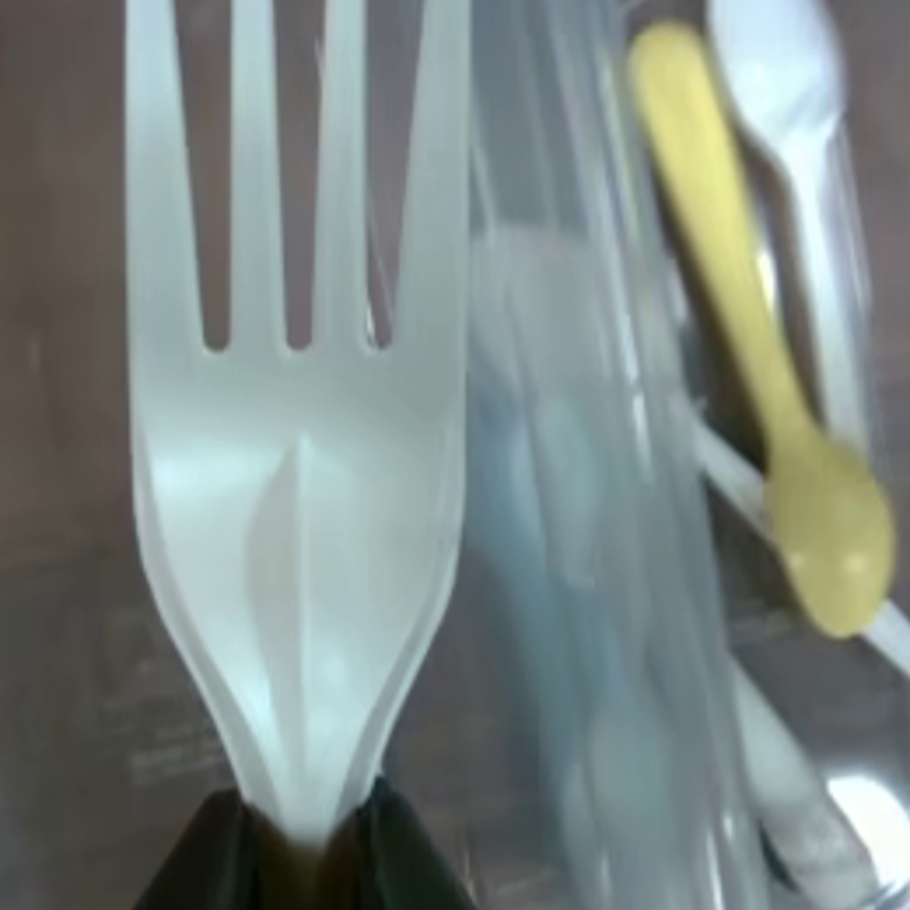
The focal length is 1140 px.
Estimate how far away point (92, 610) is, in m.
0.251
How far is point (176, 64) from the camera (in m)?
0.255
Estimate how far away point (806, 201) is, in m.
0.286
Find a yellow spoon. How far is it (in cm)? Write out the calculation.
Location: (824, 498)
Edges: (666, 26), (866, 624)
Size in the image = √((866 - 666)² + (624 - 26)²) = 631 px
True size ≈ 15.7 cm
Depth = focal length × true size / size in the image = 1140 × 15.7 / 631 = 28.4 cm
